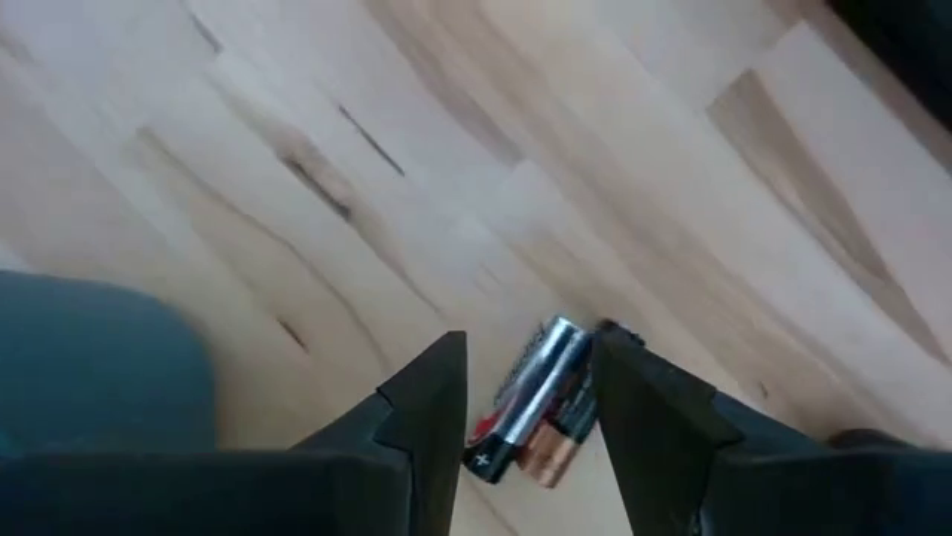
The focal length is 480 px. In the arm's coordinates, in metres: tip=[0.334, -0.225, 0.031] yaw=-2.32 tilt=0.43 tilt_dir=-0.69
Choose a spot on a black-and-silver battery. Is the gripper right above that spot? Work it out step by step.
Black-and-silver battery: at (551, 362)
Spot straight below the gripper: (521, 340)
Error right in the image ≈ 0.008 m
Error up in the image ≈ -0.005 m
Image right, in the arm's axes = (cos(yaw), sin(yaw)) = (cos(-2.32), sin(-2.32)) = (-0.681, -0.732)
Image up, in the arm's axes = (-sin(yaw), cos(yaw)) = (0.732, -0.681)
Move = error right × image right + error up × image up = 0.008 × (-0.681, -0.732) + (-0.005) × (0.732, -0.681) = (-0.009, -0.002) m
Target = tip + move = (0.334, -0.225) + (-0.009, -0.002) = (0.325, -0.227) m
Length of the move = √((-0.009)² + (-0.002)²) = 0.009 m
Lined up (within 0.02 m)? 0.009 < 0.02, so yes
